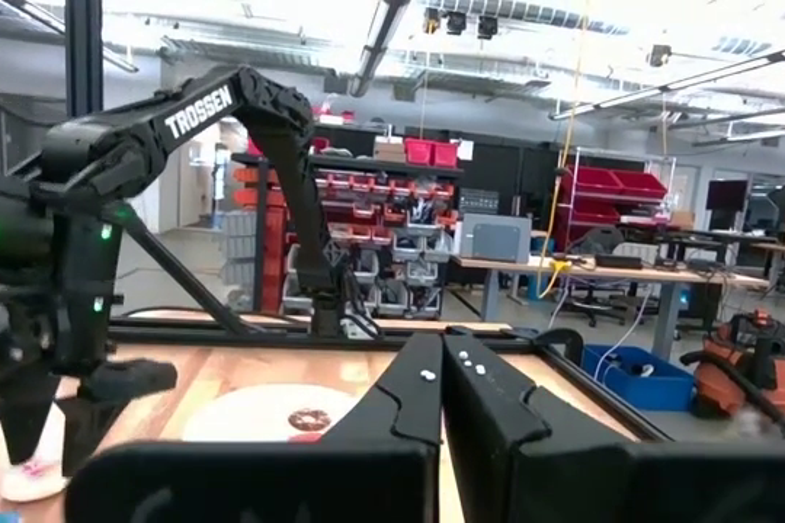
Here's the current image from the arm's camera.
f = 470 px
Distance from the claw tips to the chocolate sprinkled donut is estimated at 41.1 cm.
